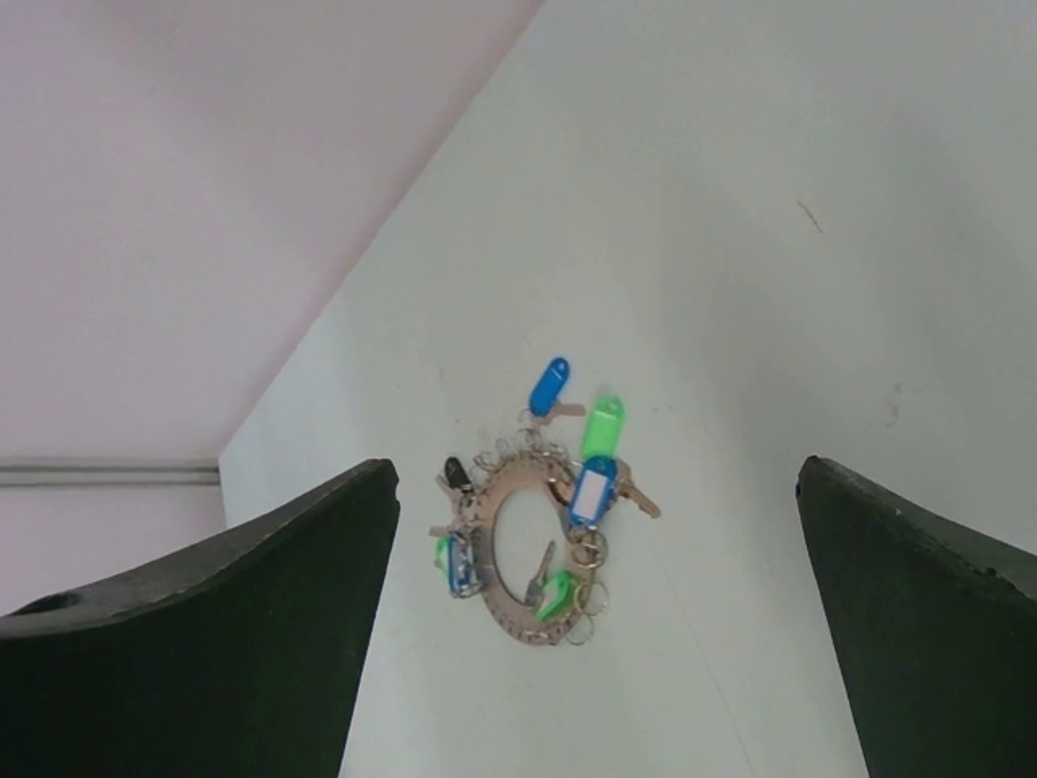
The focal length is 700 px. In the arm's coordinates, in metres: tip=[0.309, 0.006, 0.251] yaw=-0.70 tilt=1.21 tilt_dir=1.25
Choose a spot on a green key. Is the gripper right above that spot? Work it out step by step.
Green key: at (606, 417)
Where the gripper would land: (969, 490)
Error right in the image ≈ -0.215 m
Error up in the image ≈ 0.052 m
Image right, in the arm's axes = (cos(yaw), sin(yaw)) = (cos(-0.70), sin(-0.70)) = (0.765, -0.644)
Image up, in the arm's axes = (-sin(yaw), cos(yaw)) = (0.644, 0.765)
Move = error right * image right + error up * image up = -0.215 * (0.765, -0.644) + 0.052 * (0.644, 0.765) = (-0.131, 0.178) m
Target = tip + move = (0.309, 0.006) + (-0.131, 0.178) = (0.178, 0.184) m
Distance to move = sqrt((-0.131)^2 + 0.178^2) = 0.221 m
Lined up (within 0.02 m)? 0.221 >= 0.02, so no
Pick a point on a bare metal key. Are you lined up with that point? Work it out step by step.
Bare metal key: at (626, 487)
Where the gripper would land: (969, 490)
Error right in the image ≈ -0.205 m
Error up in the image ≈ 0.006 m
Image right, in the arm's axes = (cos(yaw), sin(yaw)) = (cos(-0.70), sin(-0.70)) = (0.765, -0.644)
Image up, in the arm's axes = (-sin(yaw), cos(yaw)) = (0.644, 0.765)
Move = error right * image right + error up * image up = -0.205 * (0.765, -0.644) + 0.006 * (0.644, 0.765) = (-0.153, 0.137) m
Target = tip + move = (0.309, 0.006) + (-0.153, 0.137) = (0.156, 0.143) m
Distance to move = sqrt((-0.153)^2 + 0.137^2) = 0.205 m
Lined up (within 0.02 m)? 0.205 >= 0.02, so no
